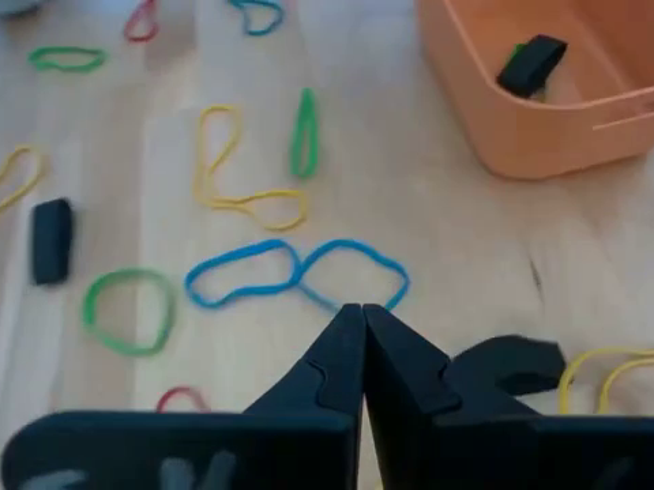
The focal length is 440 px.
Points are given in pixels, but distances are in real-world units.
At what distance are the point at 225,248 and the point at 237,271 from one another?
1.9 centimetres

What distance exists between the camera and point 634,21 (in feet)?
0.993

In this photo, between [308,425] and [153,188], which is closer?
[308,425]

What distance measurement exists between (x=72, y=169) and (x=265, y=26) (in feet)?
0.643

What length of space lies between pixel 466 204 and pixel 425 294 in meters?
0.065

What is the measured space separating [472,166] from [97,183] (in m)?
0.263

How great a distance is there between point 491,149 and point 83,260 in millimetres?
270

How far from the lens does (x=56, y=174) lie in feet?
1.080

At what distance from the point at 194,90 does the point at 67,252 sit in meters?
0.157

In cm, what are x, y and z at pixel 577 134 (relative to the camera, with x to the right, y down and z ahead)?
(13.1, -5.8, 23.1)

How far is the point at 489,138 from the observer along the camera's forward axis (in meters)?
0.260

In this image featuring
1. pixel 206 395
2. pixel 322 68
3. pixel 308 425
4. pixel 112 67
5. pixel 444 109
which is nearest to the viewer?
pixel 308 425

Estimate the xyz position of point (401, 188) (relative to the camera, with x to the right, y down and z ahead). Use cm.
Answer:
(4.7, -3.6, 28.3)

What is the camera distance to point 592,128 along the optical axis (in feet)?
0.753

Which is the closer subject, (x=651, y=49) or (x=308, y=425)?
(x=308, y=425)

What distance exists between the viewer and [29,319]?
274 millimetres

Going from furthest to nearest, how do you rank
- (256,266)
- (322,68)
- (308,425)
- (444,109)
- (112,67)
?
(112,67) > (322,68) > (444,109) > (256,266) > (308,425)

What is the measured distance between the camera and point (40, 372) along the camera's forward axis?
0.257 m

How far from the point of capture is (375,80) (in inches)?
13.01

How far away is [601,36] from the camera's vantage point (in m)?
0.316

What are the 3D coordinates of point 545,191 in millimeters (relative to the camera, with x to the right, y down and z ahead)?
(133, -33, 268)

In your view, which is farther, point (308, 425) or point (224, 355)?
point (224, 355)

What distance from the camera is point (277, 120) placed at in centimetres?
32.5
